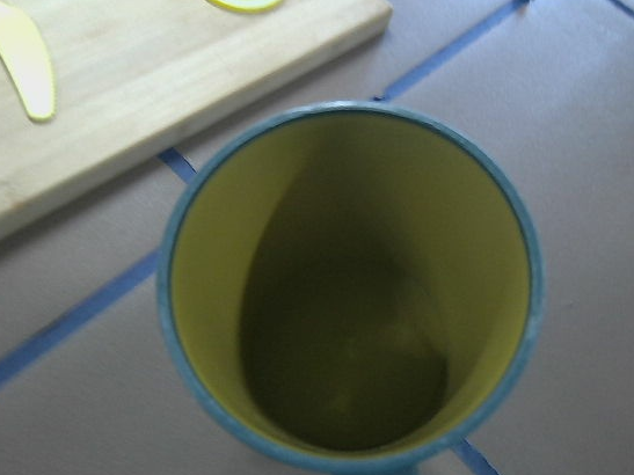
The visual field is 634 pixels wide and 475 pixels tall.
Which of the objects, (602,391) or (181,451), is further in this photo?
(602,391)

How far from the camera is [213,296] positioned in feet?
0.461

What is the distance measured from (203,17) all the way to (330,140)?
0.228 m

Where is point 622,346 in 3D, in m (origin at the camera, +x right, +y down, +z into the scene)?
(0.169, 0.060, 0.290)

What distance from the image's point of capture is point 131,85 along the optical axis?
28.9cm

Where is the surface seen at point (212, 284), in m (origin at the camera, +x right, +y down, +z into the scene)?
(-0.027, 0.012, 0.140)

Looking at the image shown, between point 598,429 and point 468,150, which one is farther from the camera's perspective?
point 598,429

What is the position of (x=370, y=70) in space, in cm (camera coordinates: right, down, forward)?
(3.5, -11.0, 35.4)

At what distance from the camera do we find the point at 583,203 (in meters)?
0.335

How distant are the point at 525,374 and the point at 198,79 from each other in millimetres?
235

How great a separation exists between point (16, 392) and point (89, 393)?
28 mm

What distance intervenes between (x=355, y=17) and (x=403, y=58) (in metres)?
0.043

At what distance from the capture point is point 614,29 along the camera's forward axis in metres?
0.436

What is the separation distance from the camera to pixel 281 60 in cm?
32.0

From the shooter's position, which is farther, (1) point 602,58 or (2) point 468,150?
(1) point 602,58

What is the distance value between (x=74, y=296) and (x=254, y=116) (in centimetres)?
13.9

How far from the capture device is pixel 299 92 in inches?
13.07

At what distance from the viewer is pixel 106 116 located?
27.7cm

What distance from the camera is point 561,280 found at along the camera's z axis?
30.3 cm

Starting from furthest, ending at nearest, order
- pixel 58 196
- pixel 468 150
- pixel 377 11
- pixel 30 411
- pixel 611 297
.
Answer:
pixel 377 11, pixel 611 297, pixel 58 196, pixel 30 411, pixel 468 150

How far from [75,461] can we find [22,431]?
2.5 centimetres

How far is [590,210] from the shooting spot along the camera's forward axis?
1.095 ft

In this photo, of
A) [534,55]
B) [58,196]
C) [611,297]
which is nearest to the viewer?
[58,196]
